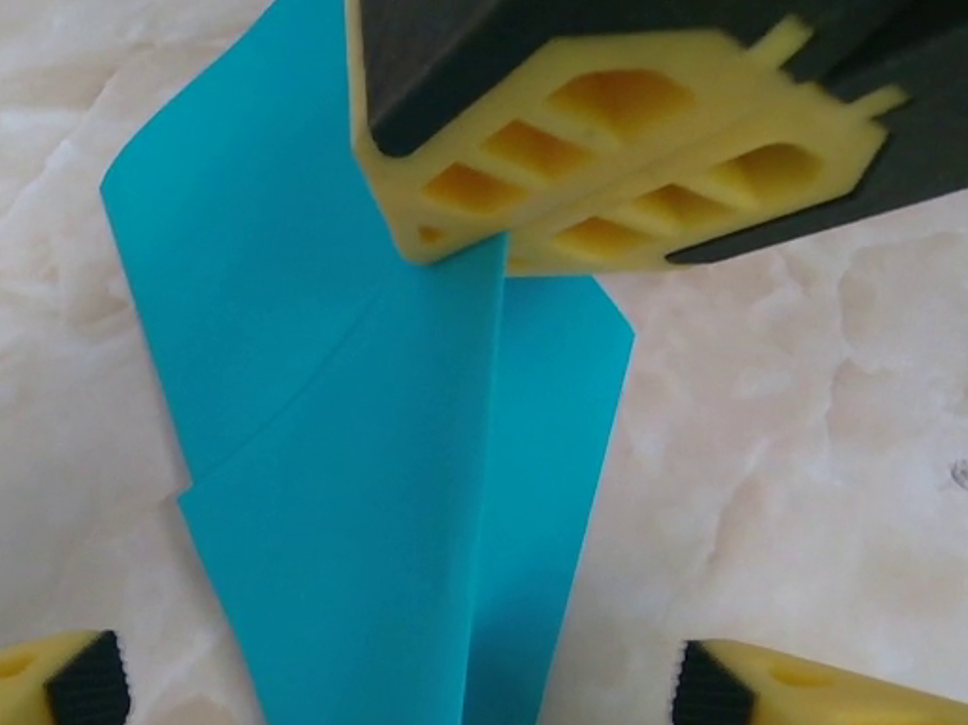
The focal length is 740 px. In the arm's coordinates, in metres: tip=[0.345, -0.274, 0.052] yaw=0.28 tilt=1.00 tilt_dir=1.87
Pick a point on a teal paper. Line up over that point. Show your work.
Teal paper: at (334, 556)
Going straight down, the gripper lands at: (405, 703)
Offset right in the image ≈ -0.012 m
Offset up in the image ≈ 0.024 m
Image right, in the arm's axes = (cos(yaw), sin(yaw)) = (cos(0.28), sin(0.28)) = (0.961, 0.276)
Image up, in the arm's axes = (-sin(yaw), cos(yaw)) = (-0.276, 0.961)
Move = offset right · image right + offset up · image up = -0.012 · (0.961, 0.276) + 0.024 · (-0.276, 0.961) = (-0.018, 0.020) m
Goal = tip + move = (0.345, -0.274) + (-0.018, 0.020) = (0.327, -0.254) m
Distance to move = √((-0.018)² + 0.020²) = 0.027 m
Already lined up (within 0.02 m)? 0.027 ≥ 0.02, so no
